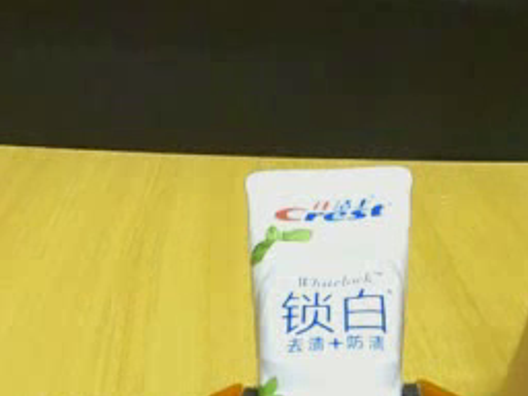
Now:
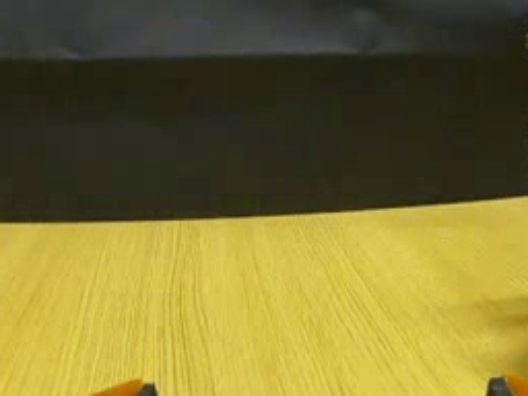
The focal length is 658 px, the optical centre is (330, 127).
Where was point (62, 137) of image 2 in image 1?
[44, 60]
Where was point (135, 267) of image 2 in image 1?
[96, 212]
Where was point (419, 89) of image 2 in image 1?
[436, 36]
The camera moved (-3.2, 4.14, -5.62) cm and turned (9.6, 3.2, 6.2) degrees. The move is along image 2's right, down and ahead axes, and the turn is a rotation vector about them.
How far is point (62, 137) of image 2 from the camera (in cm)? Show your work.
Match in image 1: (44, 60)
Lens distortion: too large to triangulate
Depth: about 57.7 cm
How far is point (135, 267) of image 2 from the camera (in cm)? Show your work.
Match in image 1: (96, 212)
Lens distortion: too large to triangulate
Depth: about 48.0 cm
